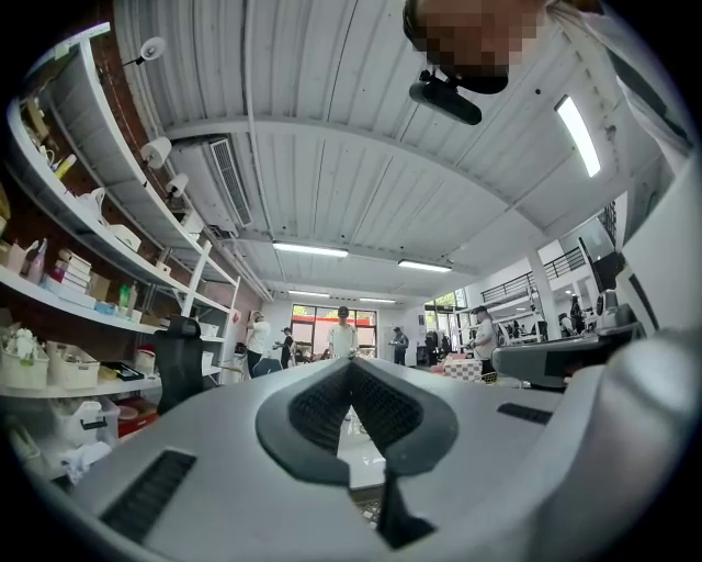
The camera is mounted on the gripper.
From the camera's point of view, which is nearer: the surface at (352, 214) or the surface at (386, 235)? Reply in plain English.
For the surface at (352, 214) versus the surface at (386, 235), closer to the camera is the surface at (352, 214).
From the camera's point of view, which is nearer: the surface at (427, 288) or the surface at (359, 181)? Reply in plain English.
For the surface at (427, 288) versus the surface at (359, 181), closer to the camera is the surface at (359, 181).
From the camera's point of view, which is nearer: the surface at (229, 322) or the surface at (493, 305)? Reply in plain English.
For the surface at (229, 322) versus the surface at (493, 305), closer to the camera is the surface at (229, 322).
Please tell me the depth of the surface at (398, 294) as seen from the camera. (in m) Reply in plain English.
Along the camera's viewing axis, the surface at (398, 294) is 5.18 m out.
